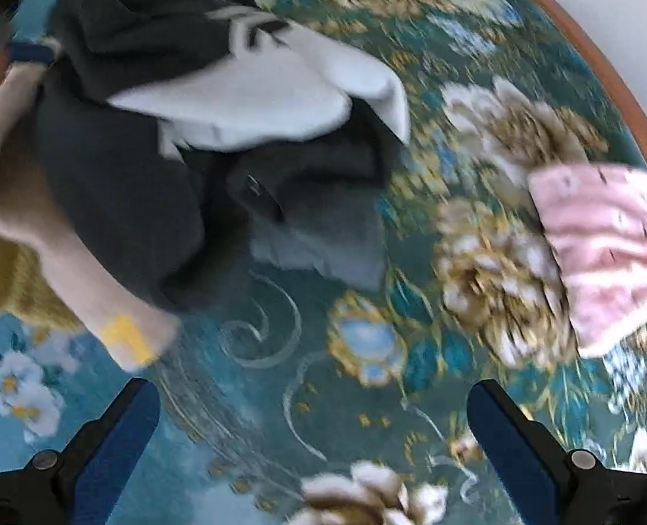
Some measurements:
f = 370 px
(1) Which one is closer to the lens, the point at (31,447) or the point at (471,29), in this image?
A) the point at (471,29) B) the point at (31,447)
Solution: B
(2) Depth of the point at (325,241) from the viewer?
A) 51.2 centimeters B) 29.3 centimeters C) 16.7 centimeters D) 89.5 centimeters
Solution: B
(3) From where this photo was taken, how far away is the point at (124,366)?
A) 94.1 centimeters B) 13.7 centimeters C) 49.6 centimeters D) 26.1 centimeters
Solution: D
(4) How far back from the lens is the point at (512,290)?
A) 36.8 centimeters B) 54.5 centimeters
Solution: A
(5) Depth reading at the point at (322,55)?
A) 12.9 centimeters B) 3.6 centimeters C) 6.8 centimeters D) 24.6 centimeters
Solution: D
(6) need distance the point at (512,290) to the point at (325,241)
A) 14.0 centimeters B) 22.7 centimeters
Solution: B
